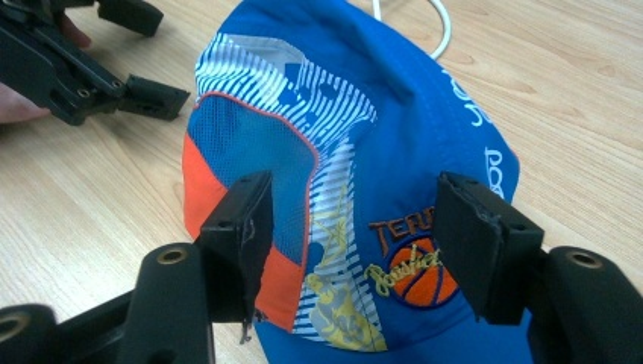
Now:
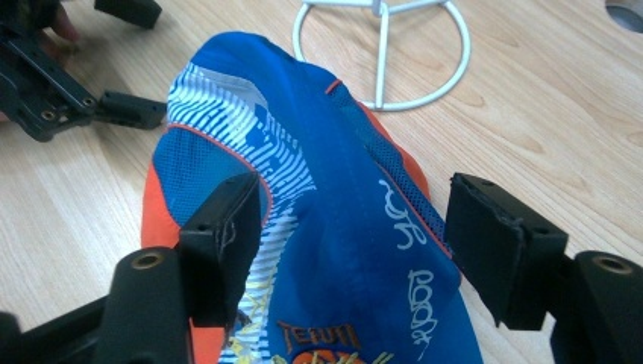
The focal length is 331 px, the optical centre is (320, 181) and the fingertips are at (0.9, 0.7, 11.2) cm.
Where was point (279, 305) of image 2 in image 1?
[365, 211]
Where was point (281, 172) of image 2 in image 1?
[319, 123]
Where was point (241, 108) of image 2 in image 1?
[270, 72]
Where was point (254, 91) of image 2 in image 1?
[284, 50]
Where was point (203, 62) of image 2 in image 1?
[233, 29]
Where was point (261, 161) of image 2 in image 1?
[298, 117]
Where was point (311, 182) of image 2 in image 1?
[358, 116]
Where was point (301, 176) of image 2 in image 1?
[343, 118]
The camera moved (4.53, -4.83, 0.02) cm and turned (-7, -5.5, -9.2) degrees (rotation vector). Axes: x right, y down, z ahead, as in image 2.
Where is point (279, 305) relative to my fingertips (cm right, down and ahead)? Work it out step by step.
Match in image 1: (365, 211)
Lens distortion: small
Without the rotation = (365, 211) rotated by (7, 5.5, 9.2) degrees = (395, 180)
Shift in y = 180 - 305 = -125 px
Pixels from centre = 180 - 181 = -1 px
Depth = (focal length * move down - pixels from centre * move ahead) / shift = (331 * (-4.83) - (-1) * 0.02) / (-125) = (-1598.73 - (-0.02)) / (-125) = -1598.71 / (-125) = 12.8 cm
Right of the camera = (x - centre x) * depth / focal length = (279 - 320) * 12.8 / 331 = -1.6 cm
Down from the camera = (y - centre y) * depth / focal length = (305 - 181) * 12.8 / 331 = 4.8 cm
Offset = (right, down, depth) - fingertips = (-1.6, 4.8, 12.8) - (0.9, 0.7, 11.2) = (-2.5, 4.1, 1.6) cm
Would closing now pinch that exact spot? no
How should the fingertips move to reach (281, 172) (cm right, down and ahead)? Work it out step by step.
Match in image 1: (319, 123)
Lens distortion: small
Without the rotation = (319, 123) rotated by (7, 5.5, 9.2) degrees = (364, 83)
Shift in y = 83 - 172 = -89 px
Pixels from centre = 83 - 181 = -98 px
Depth = (focal length * move down - pixels from centre * move ahead) / shift = (331 * (-4.83) - (-98) * 0.02) / (-89) = (-1598.73 - (-1.96)) / (-89) = -1596.77 / (-89) = 17.9 cm
Right of the camera = (x - centre x) * depth / focal length = (281 - 320) * 17.9 / 331 = -2.1 cm
Down from the camera = (y - centre y) * depth / focal length = (172 - 181) * 17.9 / 331 = -0.5 cm
Offset = (right, down, depth) - fingertips = (-2.1, -0.5, 17.9) - (0.9, 0.7, 11.2) = (-3.0, -1.2, 6.7) cm
Would closing now pinch that exact spot? no
